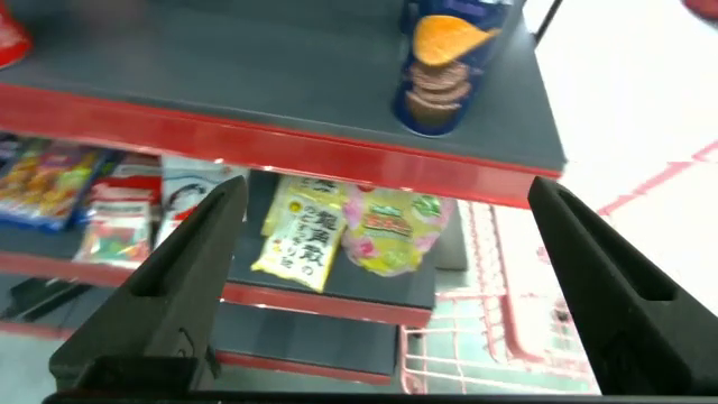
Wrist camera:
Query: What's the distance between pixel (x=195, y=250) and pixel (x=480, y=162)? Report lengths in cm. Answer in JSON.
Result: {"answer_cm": 26.6}
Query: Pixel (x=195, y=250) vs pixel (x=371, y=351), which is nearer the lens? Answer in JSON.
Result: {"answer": "pixel (x=195, y=250)"}
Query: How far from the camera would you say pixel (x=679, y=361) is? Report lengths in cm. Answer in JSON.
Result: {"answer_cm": 6.4}
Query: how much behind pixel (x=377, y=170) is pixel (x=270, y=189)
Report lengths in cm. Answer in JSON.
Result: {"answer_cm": 43.8}
